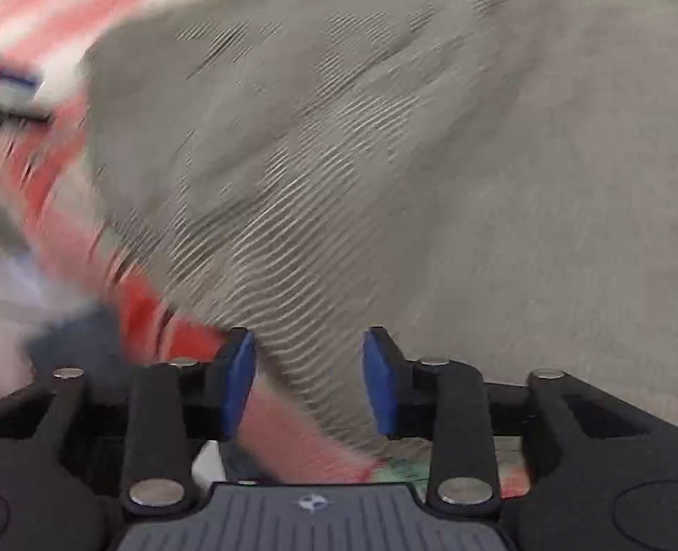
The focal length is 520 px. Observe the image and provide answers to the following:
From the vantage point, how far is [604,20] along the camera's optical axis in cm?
33.9

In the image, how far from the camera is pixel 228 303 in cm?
22.8

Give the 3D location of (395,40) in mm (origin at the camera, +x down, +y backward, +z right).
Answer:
(-165, -347, 42)

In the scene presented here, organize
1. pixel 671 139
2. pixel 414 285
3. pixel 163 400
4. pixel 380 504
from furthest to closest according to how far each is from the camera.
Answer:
1. pixel 671 139
2. pixel 414 285
3. pixel 163 400
4. pixel 380 504

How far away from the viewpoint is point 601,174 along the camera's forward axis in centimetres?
25.5

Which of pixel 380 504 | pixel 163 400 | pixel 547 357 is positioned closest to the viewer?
pixel 380 504

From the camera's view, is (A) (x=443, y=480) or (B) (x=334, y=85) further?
(B) (x=334, y=85)

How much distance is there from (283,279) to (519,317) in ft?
0.335

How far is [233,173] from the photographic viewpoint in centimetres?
29.5

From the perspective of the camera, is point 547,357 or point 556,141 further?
point 556,141

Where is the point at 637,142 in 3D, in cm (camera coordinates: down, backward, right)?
(-7.3, -26.8, 17.7)

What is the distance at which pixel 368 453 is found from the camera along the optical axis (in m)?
0.196

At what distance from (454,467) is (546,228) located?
0.636ft

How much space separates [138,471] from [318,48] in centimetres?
35.1

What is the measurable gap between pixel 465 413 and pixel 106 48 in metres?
0.386

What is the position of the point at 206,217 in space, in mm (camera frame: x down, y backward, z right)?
(-30, -272, -70)

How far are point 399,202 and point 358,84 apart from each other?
0.379 feet

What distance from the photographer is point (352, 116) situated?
0.307 metres

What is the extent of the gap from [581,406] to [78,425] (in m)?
0.083

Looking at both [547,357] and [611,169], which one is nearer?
[547,357]

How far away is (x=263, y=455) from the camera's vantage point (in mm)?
209

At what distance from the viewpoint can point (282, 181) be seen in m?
0.277

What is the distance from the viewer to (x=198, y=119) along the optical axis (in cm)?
33.0
